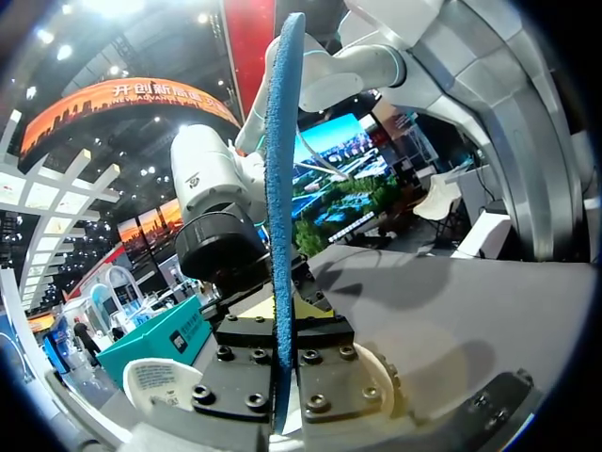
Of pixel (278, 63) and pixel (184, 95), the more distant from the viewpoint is pixel (184, 95).
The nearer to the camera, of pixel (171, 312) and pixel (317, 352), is pixel (317, 352).
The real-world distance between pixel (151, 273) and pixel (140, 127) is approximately 4.361 meters.
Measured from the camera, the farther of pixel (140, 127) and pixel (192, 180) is pixel (140, 127).
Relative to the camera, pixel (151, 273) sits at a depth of 5.057 meters.
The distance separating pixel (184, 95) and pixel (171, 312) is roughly 4.616 meters.
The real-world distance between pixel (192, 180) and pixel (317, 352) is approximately 0.228 meters.
